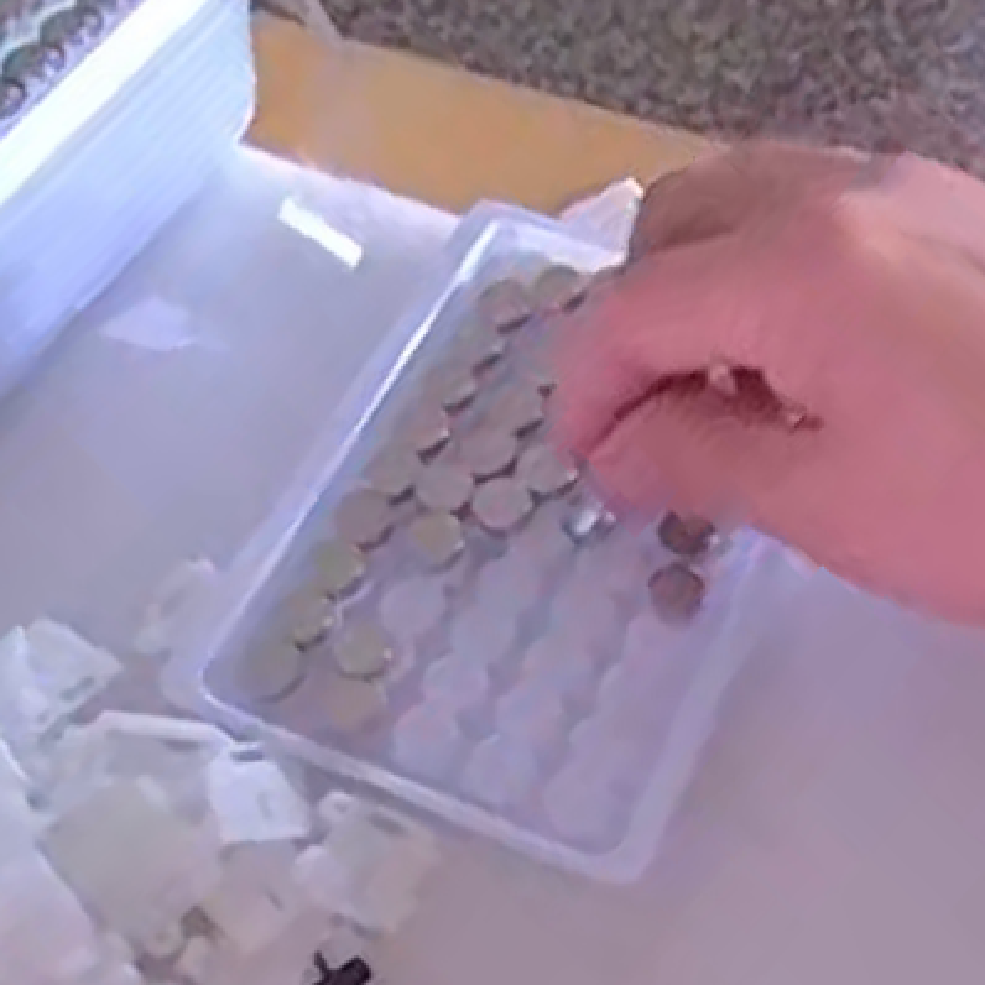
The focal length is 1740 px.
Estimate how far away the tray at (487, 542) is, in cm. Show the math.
Edge pixels: (619, 241), (368, 785)
True span ≈ 11.6 cm
Span in the image = √((619 − 368)² + (785 − 241)²) = 599 px
Distance = focal length × true span / span in the image = 1740 × 11.6 / 599 = 33.7 cm
